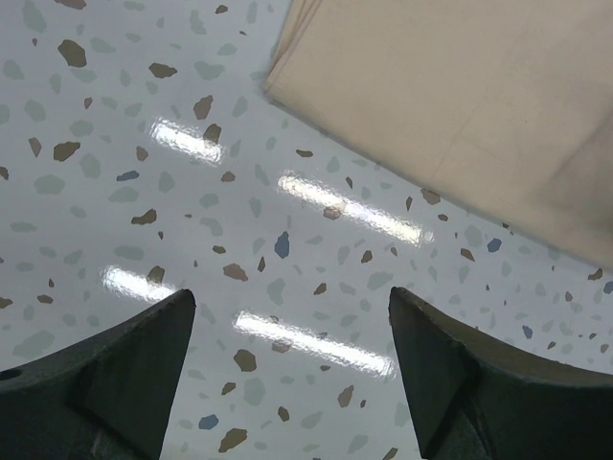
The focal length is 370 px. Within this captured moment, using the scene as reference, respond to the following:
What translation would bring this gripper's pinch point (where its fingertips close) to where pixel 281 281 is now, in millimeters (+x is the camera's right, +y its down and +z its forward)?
(-18, 15, 161)

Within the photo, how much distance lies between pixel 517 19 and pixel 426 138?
122mm

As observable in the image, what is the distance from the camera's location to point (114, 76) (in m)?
0.28

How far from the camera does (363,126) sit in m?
0.32

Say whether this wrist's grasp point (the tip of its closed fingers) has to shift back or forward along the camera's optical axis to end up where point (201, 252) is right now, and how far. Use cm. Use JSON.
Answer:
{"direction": "forward", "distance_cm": 14.6}

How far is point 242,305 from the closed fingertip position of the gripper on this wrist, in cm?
16.6

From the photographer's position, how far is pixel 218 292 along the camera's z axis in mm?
299

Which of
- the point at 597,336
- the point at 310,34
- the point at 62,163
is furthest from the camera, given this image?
the point at 597,336

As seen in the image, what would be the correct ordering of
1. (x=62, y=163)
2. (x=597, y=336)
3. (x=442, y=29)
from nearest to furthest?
(x=62, y=163), (x=442, y=29), (x=597, y=336)

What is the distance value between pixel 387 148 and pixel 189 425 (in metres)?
0.28

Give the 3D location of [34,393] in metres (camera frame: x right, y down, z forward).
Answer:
(-0.046, 0.026, 0.061)

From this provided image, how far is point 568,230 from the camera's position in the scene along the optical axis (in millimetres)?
349

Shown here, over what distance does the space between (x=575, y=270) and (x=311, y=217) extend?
27.5 centimetres

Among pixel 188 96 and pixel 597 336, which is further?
pixel 597 336

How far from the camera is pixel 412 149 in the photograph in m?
0.32

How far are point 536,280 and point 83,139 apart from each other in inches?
16.32

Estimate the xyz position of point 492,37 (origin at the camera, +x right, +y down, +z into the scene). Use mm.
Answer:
(153, -165, 313)

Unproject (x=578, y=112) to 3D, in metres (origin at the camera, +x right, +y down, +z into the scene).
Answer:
(0.232, -0.105, 0.322)

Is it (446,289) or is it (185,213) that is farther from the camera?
(446,289)

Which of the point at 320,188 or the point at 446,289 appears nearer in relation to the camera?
the point at 320,188

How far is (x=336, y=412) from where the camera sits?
324 mm

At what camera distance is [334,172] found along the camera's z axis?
0.32 metres

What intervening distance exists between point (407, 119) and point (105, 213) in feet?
0.84

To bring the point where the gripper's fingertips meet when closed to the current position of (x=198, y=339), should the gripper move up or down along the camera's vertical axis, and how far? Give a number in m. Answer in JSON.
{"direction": "down", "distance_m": 0.061}

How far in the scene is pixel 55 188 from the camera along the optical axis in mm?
270

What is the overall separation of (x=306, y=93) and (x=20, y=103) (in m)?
0.21

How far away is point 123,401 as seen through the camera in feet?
0.30
